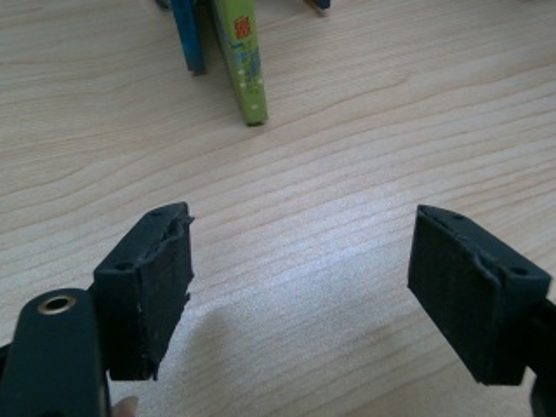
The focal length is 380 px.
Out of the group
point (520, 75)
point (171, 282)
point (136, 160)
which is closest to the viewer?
point (171, 282)

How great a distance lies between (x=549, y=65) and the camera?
7.97 inches

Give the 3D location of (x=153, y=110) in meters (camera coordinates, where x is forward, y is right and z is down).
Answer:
(0.173, -0.058, -0.046)

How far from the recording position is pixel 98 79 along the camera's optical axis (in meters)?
0.187

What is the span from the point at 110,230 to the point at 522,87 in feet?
0.662

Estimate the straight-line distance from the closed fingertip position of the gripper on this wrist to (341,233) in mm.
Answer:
27

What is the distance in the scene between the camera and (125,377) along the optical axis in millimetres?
70

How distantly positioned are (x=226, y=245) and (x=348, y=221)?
4.5 centimetres

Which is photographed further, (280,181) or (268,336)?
(280,181)

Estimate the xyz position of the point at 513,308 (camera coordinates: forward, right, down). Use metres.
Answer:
(0.064, 0.039, 0.017)

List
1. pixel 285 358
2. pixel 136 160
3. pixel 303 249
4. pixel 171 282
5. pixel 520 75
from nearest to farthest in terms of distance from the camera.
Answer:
pixel 171 282, pixel 285 358, pixel 303 249, pixel 136 160, pixel 520 75

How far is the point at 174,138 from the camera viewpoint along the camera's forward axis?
6.39 inches

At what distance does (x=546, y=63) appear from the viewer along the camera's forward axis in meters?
0.203

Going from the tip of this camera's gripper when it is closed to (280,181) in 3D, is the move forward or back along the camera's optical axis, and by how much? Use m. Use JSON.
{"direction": "forward", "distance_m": 0.035}

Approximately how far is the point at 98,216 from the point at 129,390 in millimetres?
64

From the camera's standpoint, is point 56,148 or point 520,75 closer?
point 56,148

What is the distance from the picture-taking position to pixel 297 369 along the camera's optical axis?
106mm

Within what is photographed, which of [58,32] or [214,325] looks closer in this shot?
[214,325]

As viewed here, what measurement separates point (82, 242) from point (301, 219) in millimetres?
78

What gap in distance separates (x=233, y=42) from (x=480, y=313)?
0.376 ft

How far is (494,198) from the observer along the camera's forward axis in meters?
0.146

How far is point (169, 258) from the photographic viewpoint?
0.079m

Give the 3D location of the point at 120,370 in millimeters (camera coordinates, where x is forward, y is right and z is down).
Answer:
(69, -29, 30)

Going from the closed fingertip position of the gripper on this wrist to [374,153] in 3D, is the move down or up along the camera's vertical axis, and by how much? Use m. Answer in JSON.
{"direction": "up", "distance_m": 0.031}

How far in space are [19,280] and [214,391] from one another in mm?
75

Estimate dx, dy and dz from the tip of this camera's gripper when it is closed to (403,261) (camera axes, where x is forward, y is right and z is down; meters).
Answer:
(0.015, 0.037, 0.010)

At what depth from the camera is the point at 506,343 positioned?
2.60 inches
